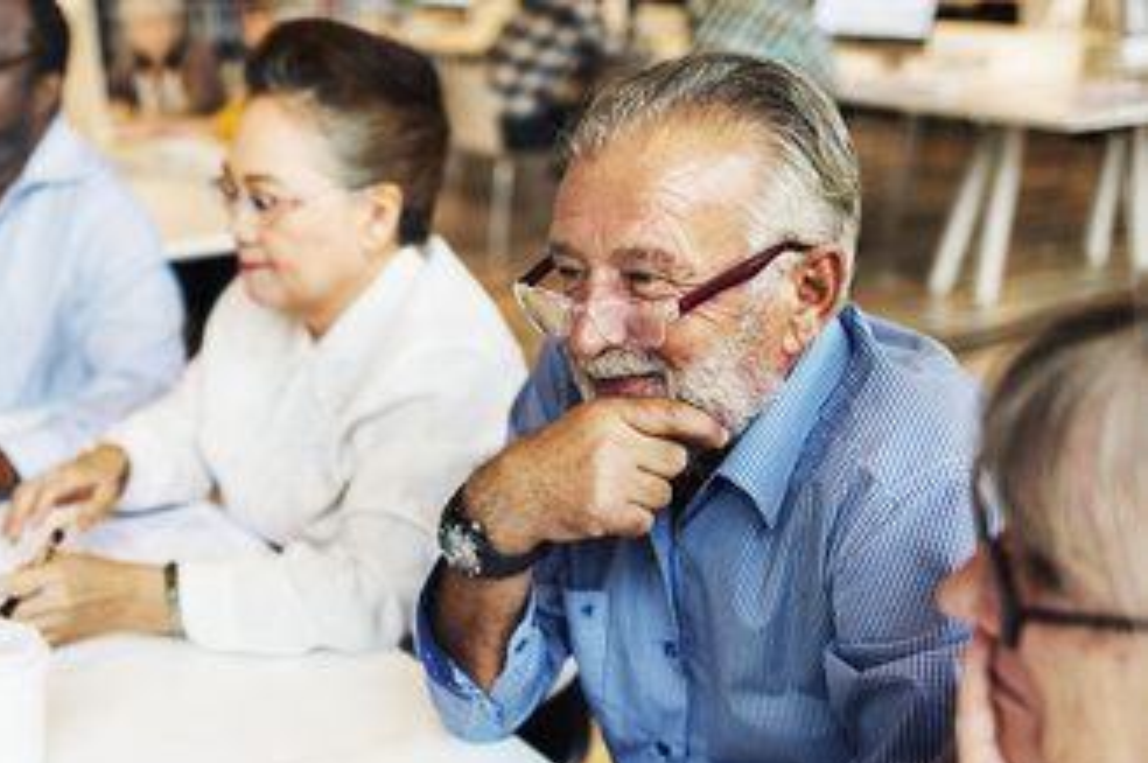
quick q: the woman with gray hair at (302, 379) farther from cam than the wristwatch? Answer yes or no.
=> yes
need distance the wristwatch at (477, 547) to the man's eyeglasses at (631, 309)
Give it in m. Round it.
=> 0.2 meters
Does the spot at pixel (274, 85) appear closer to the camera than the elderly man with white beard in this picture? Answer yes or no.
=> no
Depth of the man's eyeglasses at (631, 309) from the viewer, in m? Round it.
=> 1.3 meters
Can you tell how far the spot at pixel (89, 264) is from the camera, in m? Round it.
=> 2.2 meters
